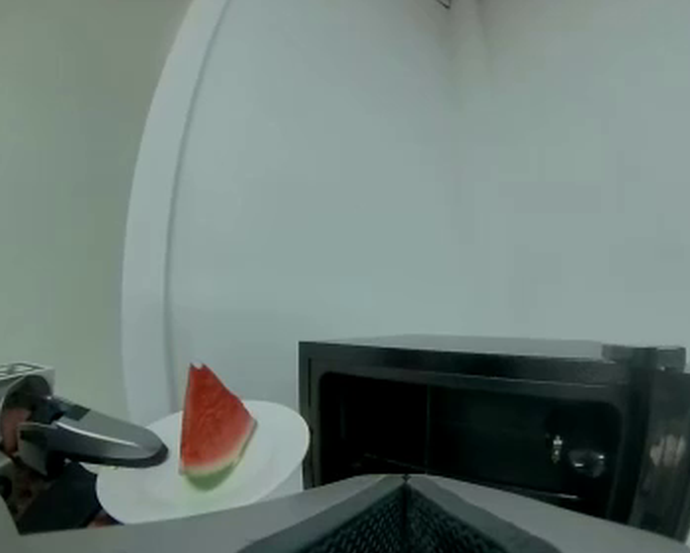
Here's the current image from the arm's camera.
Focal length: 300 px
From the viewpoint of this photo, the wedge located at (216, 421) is 18.8 cm away.
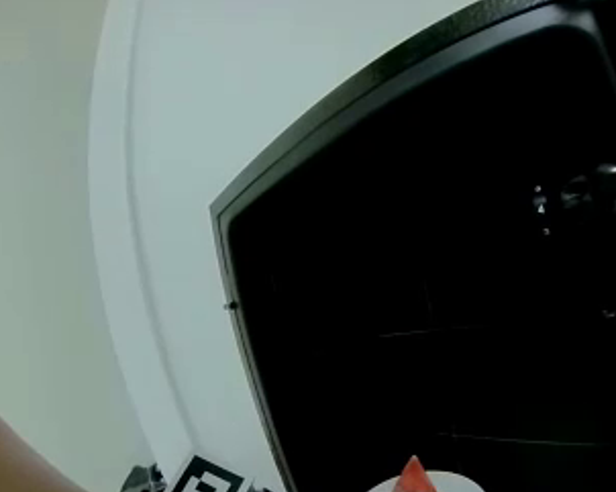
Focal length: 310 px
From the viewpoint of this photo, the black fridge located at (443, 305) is 37.0 cm away.
